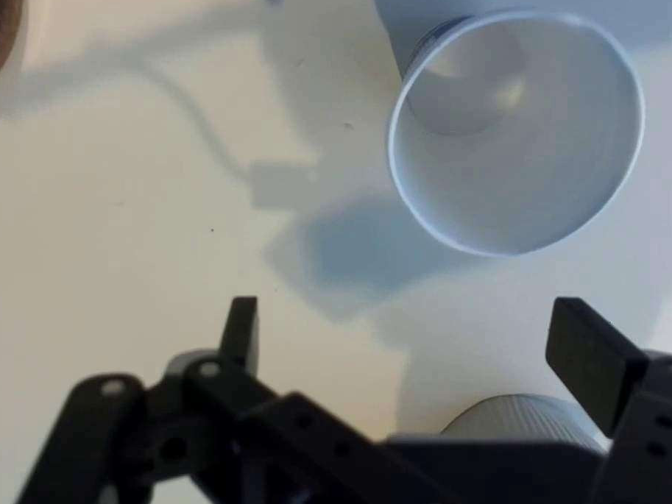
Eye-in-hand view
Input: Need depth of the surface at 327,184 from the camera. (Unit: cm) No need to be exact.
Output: 33 cm
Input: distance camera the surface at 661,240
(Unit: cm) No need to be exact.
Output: 34 cm
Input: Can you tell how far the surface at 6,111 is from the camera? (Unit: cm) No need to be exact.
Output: 31 cm
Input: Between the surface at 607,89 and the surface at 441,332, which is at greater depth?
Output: the surface at 441,332
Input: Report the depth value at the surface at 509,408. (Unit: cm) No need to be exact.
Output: 39 cm
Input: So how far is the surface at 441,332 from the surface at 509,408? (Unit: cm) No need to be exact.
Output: 7 cm
